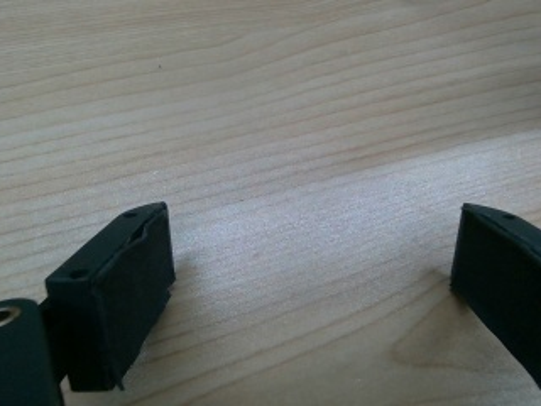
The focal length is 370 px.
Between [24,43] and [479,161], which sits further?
[24,43]

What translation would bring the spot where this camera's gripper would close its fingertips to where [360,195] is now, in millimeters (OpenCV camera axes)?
(17, -10, 2)

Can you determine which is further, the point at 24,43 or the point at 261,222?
the point at 24,43

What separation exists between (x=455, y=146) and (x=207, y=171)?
0.277ft

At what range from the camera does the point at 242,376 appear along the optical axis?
0.09m

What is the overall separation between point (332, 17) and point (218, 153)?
0.08 metres

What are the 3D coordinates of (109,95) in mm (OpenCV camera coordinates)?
(-60, -40, 136)

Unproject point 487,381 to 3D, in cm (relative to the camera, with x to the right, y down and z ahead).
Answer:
(5.4, 4.4, 8.9)

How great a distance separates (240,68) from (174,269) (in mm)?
82

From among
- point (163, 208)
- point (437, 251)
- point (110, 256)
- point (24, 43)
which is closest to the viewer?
point (110, 256)

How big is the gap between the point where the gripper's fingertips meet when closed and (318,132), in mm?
35

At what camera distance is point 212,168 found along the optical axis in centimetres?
12.1

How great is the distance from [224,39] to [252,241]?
9.0 cm

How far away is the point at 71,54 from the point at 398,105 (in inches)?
5.08

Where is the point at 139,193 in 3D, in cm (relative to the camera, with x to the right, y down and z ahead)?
(-4.1, -0.3, 11.6)

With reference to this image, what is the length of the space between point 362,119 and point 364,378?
0.275 feet

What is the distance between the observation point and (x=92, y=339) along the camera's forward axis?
0.06 m

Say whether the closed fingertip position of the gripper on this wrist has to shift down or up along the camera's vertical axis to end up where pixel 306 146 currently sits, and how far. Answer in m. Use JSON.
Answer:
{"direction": "up", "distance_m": 0.027}

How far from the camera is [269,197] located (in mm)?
115

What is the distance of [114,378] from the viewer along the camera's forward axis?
2.56 inches

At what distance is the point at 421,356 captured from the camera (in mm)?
92

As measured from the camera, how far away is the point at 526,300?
0.07 meters

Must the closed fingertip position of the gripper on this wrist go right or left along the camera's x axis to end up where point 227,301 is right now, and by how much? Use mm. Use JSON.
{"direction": "left", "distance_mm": 23}

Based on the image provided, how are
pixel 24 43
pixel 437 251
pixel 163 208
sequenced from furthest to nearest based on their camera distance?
pixel 24 43, pixel 437 251, pixel 163 208

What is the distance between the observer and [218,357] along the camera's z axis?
0.304ft

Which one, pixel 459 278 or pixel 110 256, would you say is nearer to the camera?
pixel 110 256

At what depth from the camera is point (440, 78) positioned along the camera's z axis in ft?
0.46
